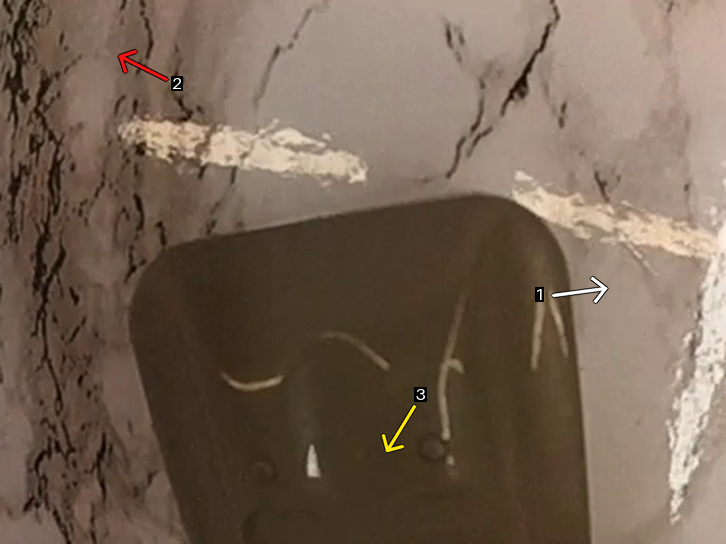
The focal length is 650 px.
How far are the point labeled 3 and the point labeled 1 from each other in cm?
3.6 centimeters
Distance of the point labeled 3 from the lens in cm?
6.4 centimeters
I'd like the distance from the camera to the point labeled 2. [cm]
8.2 centimeters
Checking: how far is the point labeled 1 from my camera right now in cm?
7.8 centimeters
